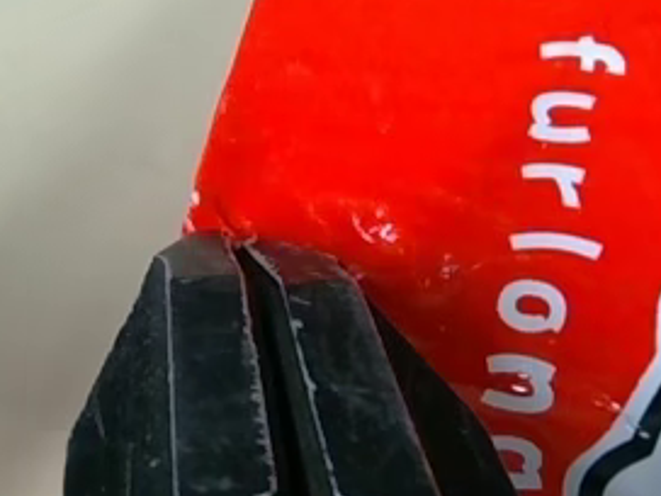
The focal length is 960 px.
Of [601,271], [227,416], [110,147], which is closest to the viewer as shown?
[227,416]

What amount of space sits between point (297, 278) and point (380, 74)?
0.032m

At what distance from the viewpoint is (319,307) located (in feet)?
0.279

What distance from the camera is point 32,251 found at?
0.547ft

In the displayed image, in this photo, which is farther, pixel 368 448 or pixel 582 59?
pixel 582 59

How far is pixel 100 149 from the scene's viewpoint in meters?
0.176

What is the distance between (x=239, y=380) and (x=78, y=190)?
0.112m

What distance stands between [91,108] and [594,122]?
0.347ft

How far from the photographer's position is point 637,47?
0.107 meters

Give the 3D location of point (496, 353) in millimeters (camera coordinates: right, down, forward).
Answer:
(17, 11, 102)

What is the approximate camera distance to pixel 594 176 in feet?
0.339

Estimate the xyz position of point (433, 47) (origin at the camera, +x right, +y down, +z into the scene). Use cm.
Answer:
(1.1, -2.3, 11.2)

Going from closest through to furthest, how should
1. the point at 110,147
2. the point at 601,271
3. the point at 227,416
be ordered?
1. the point at 227,416
2. the point at 601,271
3. the point at 110,147

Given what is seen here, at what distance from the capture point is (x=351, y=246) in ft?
0.346

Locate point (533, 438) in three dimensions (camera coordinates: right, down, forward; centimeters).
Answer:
(2.0, 1.9, 10.0)

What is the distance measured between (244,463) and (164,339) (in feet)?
0.050

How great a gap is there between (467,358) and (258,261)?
0.080 ft

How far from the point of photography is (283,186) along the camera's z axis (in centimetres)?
10.9

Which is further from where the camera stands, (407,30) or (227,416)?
(407,30)

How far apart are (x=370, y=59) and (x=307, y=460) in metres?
0.060

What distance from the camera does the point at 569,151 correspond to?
10.5 centimetres

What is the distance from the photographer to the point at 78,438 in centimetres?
7.0

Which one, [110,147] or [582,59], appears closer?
[582,59]
